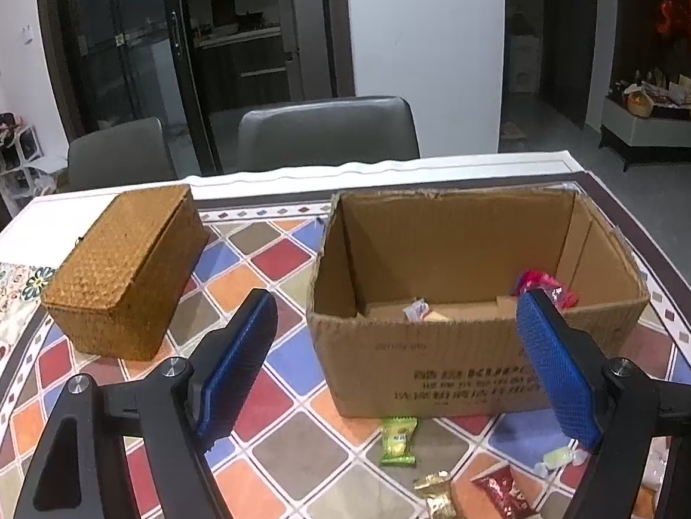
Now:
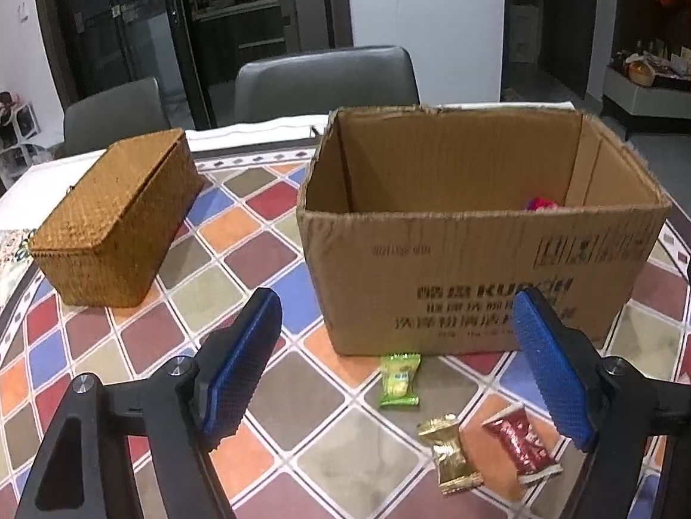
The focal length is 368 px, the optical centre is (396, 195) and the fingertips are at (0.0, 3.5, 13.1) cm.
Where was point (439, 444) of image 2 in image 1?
[433, 497]
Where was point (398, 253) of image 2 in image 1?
[397, 348]
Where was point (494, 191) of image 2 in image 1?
[489, 265]
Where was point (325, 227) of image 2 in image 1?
[332, 327]
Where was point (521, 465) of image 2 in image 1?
[504, 515]
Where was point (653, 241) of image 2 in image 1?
[634, 321]
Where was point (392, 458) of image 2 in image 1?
[390, 508]
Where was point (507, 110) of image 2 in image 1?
[504, 191]
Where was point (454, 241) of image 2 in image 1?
[447, 339]
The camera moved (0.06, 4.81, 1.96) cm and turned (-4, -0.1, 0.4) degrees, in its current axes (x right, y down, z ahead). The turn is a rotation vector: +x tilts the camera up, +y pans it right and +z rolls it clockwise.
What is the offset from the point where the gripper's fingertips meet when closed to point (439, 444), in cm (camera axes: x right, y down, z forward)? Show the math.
Match in image 1: (433, 497)
Lens distortion: too large to triangulate
Depth by eye ≈ 20.8 cm
Right of the camera ≈ 3.0 cm
Down from the camera ≈ 17.0 cm
Offset = (right, down, depth) − fingertips = (3.0, 17.0, 20.8) − (0.0, 3.5, 13.1) = (3.0, 13.5, 7.7) cm
Is that point where the fingertips would close? no
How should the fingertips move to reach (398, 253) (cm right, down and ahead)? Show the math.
Match in image 1: (397, 348)
Lens distortion: too large to triangulate
Depth by eye ≈ 20.2 cm
Right of the camera = (x − centre x) × depth / focal length = (398 − 396) × 20.2 / 368 = 0.1 cm
Down from the camera = (y − centre y) × depth / focal length = (253 − 195) × 20.2 / 368 = 3.2 cm
Offset = (right, down, depth) − fingertips = (0.1, 3.2, 20.2) − (0.0, 3.5, 13.1) = (0.1, -0.3, 7.1) cm
Is that point where the fingertips would close? no
